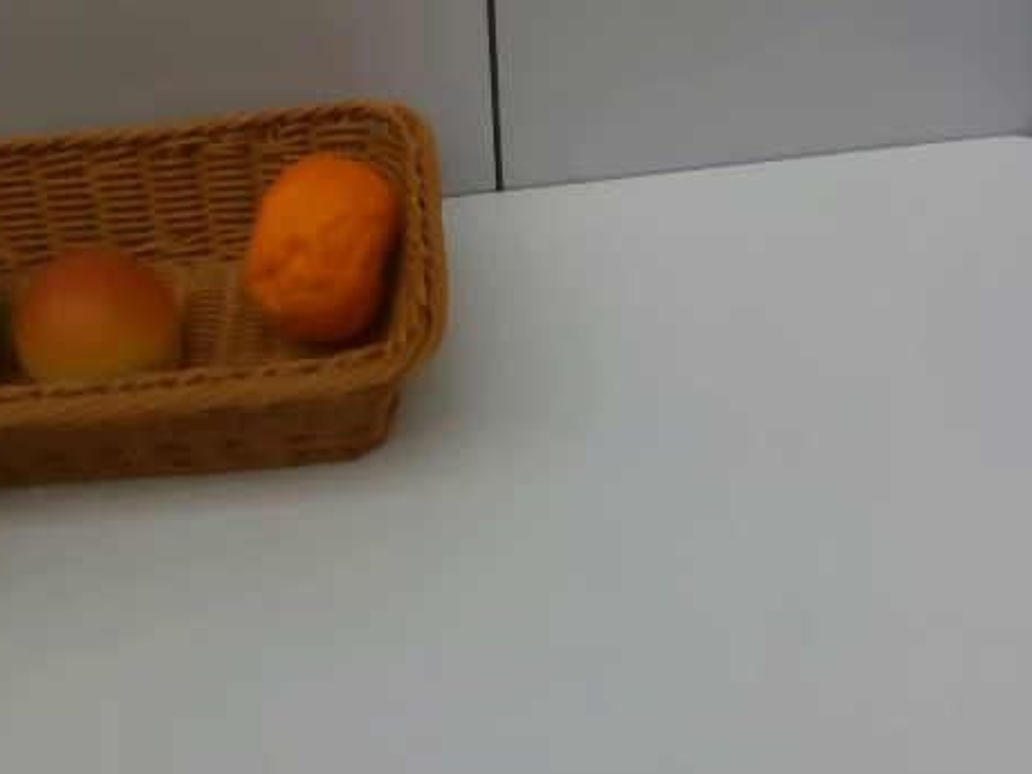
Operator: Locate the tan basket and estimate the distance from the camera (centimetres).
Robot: (95, 438), 52cm
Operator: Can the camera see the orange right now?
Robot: Yes.
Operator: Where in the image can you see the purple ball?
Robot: I can't spot any purple ball.
